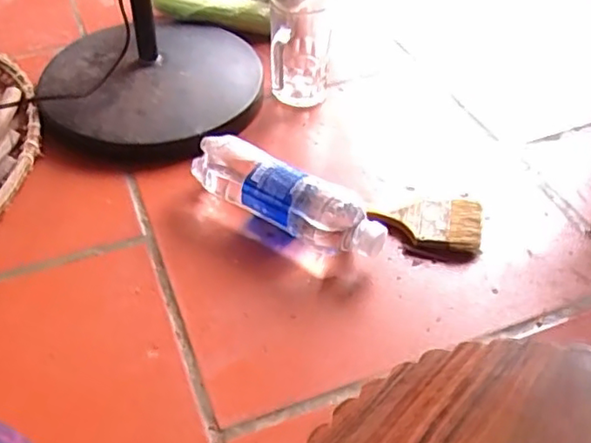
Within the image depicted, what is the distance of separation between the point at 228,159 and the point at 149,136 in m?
0.11

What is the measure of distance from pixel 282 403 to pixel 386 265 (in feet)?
0.57

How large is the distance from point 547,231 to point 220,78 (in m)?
0.42

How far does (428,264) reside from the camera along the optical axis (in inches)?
24.13

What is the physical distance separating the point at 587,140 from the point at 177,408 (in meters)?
0.56

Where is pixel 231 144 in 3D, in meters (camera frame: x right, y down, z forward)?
(-0.067, -0.080, 0.657)

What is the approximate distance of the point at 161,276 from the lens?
0.60 m

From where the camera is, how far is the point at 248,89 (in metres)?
0.78

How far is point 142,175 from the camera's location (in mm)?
691

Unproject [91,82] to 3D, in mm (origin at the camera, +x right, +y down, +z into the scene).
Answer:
(-245, -167, 756)

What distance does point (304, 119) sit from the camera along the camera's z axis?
0.78 m

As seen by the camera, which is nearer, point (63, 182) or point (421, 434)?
point (421, 434)

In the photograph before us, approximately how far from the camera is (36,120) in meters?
0.73

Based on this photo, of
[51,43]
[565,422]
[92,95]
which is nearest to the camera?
[565,422]

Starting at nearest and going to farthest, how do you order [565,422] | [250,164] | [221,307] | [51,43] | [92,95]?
[565,422] < [221,307] < [250,164] < [92,95] < [51,43]

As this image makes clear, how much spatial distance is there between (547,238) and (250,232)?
0.30 m

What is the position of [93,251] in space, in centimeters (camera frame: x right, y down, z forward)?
(-20.0, 3.0, 62.9)

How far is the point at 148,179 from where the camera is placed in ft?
2.26

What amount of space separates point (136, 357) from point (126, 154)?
0.25 meters

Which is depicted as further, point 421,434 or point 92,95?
point 92,95

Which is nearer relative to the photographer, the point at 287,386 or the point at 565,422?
the point at 565,422

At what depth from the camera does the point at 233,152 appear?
2.139ft

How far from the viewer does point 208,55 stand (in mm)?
813
